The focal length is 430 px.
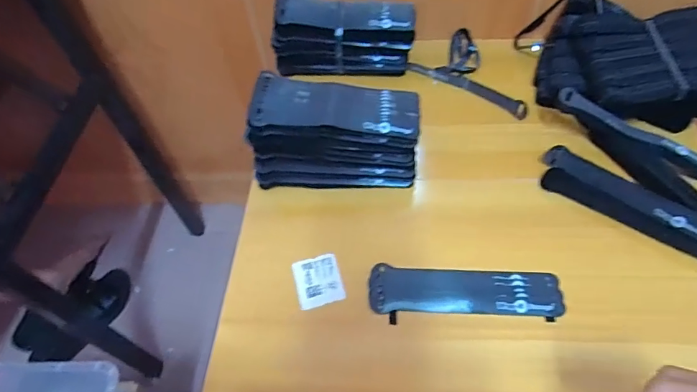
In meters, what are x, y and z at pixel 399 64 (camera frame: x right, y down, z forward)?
(0.079, -0.203, 0.665)

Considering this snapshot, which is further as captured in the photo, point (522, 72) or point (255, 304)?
point (522, 72)

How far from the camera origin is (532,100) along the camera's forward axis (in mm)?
625

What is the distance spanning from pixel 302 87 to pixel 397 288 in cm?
27.0

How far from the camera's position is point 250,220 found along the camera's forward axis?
20.73 inches

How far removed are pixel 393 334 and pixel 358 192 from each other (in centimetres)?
19.6

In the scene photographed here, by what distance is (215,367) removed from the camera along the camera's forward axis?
42.4 centimetres

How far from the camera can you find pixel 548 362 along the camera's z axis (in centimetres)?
40.5

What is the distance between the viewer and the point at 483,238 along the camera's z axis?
0.54 meters

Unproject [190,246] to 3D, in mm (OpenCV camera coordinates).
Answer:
(-404, 130, 1107)

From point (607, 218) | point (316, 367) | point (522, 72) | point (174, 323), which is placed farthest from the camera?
point (174, 323)

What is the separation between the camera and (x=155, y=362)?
943 mm

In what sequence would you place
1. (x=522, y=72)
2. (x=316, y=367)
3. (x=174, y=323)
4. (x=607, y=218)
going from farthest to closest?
(x=174, y=323)
(x=522, y=72)
(x=607, y=218)
(x=316, y=367)

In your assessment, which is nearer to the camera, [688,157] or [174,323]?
[688,157]

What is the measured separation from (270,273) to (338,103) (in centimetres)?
21.8

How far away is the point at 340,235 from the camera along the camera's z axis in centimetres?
52.4

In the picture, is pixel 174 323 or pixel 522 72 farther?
pixel 174 323

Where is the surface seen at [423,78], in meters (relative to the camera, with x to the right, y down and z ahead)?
(0.115, -0.180, 0.660)

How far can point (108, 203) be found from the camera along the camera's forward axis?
1095 millimetres

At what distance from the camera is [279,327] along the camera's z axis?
0.45 metres

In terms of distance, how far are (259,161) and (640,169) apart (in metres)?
0.47

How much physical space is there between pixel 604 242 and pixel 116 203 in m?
1.09

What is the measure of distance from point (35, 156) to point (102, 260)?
1.700ft
